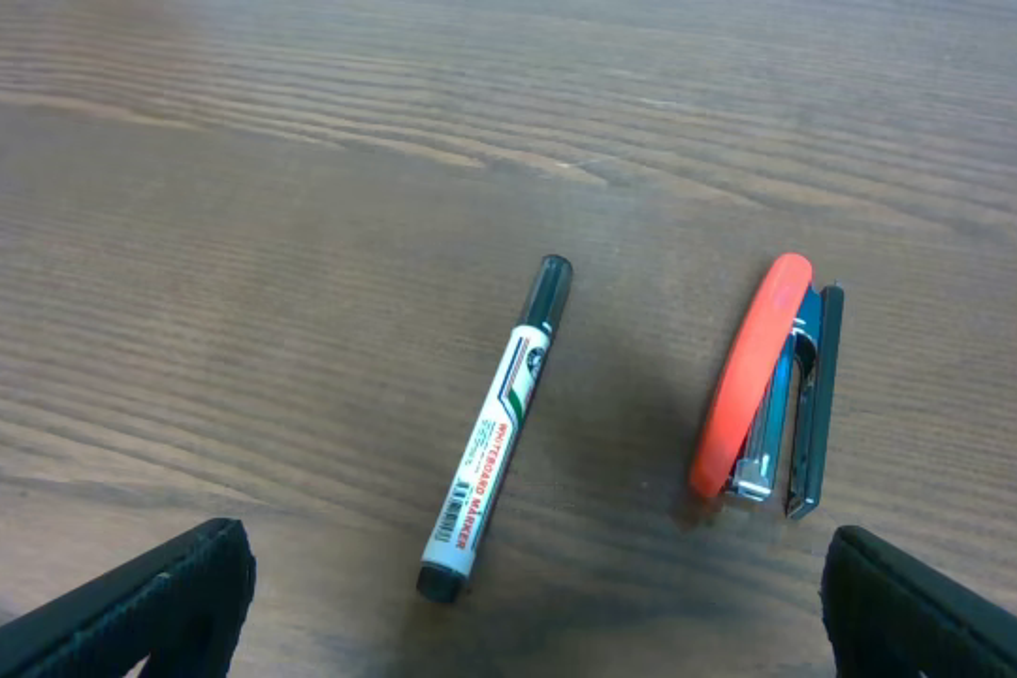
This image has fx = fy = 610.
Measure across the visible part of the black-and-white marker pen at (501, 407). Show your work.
True size ≈ 13.8 cm
Edges: (433, 599), (556, 256)
Size in the image = √((556 - 433)² + (599 - 256)²) = 364 px
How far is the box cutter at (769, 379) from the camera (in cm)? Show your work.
True size ≈ 4.1 cm
Edges: (724, 369), (832, 395)
Size in the image = √((832 - 724)² + (395 - 369)²) = 111 px
Depth = focal length × true size / size in the image = 610 × 4.1 / 111 = 22.5 cm
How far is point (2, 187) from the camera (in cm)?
29.6
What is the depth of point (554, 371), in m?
0.239
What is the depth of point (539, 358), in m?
0.230
